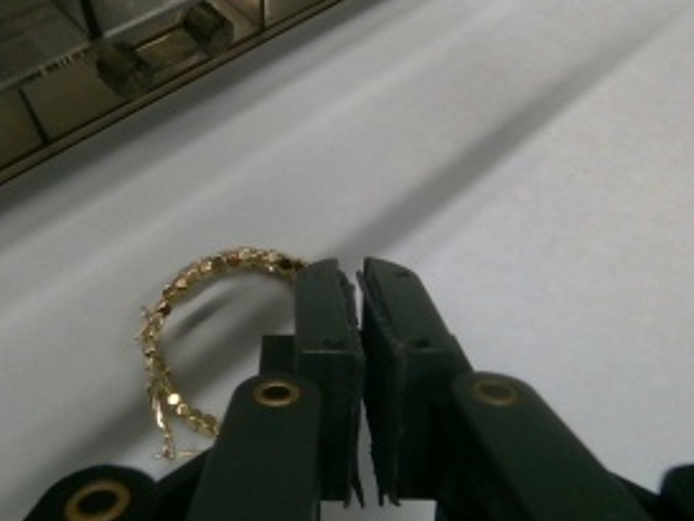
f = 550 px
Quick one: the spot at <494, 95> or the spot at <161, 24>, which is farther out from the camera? the spot at <494, 95>
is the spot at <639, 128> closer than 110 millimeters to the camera no
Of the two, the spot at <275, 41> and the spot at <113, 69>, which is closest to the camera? the spot at <113, 69>
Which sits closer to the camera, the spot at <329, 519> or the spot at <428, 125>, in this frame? the spot at <329, 519>
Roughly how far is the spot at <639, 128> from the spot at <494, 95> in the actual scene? approx. 42 millimeters
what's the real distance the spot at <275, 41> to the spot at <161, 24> approx. 44 millimeters
